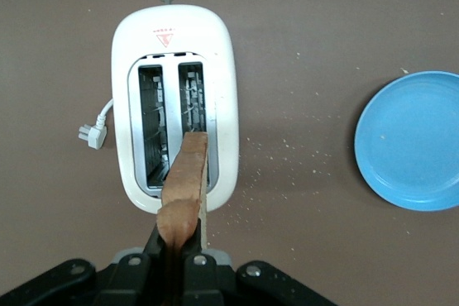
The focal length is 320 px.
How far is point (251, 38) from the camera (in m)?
0.470
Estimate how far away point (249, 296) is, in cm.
10.4
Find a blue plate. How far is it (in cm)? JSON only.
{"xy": [406, 140], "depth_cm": 46.1}
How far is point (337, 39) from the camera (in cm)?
46.1
